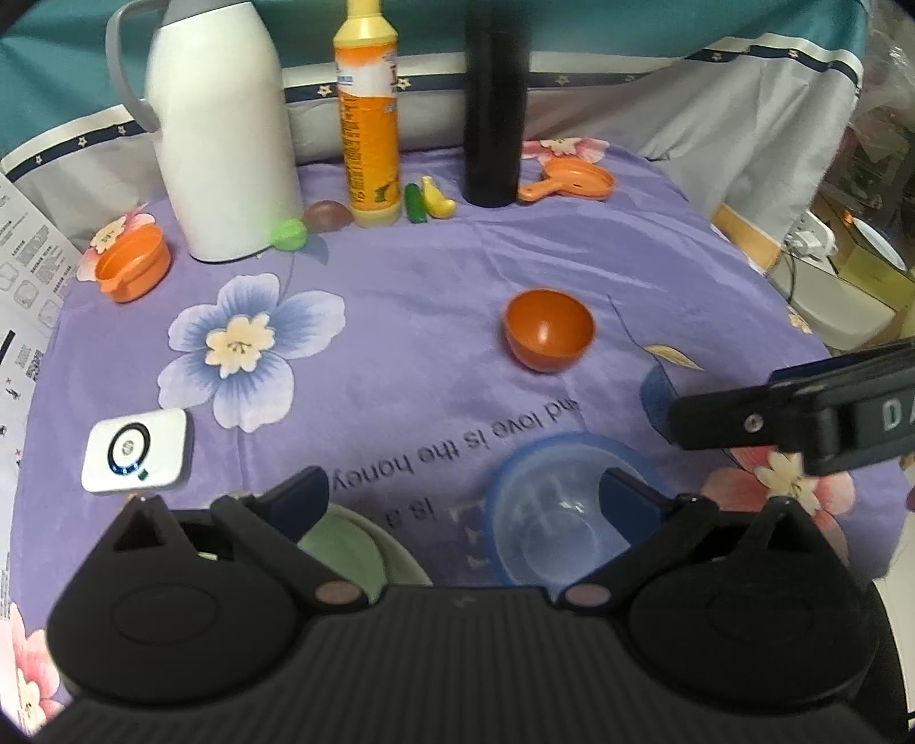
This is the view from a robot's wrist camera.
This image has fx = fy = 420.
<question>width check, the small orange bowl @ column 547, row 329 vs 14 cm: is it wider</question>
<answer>no</answer>
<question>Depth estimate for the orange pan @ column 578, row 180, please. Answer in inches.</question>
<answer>19.8 in or so.</answer>
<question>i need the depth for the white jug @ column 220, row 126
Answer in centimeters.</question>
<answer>The white jug @ column 220, row 126 sits about 28.6 cm away.</answer>
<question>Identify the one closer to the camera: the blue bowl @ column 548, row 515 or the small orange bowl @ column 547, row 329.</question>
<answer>The blue bowl, I think.</answer>
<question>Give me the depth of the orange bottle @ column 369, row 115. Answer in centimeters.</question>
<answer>Estimated at 32.3 cm.</answer>
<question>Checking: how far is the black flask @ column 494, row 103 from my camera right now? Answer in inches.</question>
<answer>Its depth is about 14.4 in.</answer>
